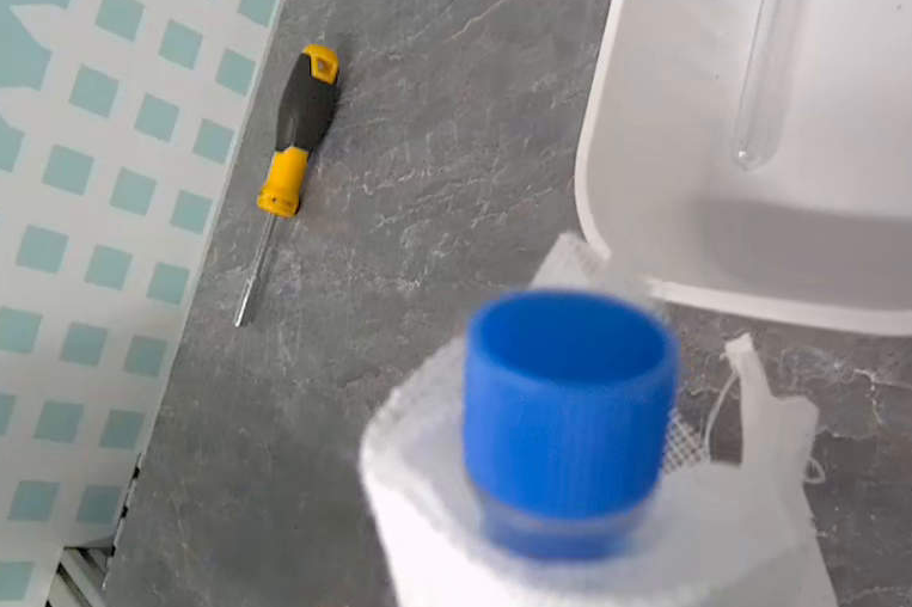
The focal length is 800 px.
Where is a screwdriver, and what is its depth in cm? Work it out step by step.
Position in the image: (312, 87)
Opposite edges: (234, 324), (327, 46)
Size in the image = √((327 - 234)² + (324 - 46)²) = 293 px
Actual size ≈ 18.7 cm
Distance from the camera = focal length × actual size / size in the image = 800 × 18.7 / 293 = 51.1 cm
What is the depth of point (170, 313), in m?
0.691
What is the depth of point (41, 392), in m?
0.628
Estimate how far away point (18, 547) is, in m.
0.632
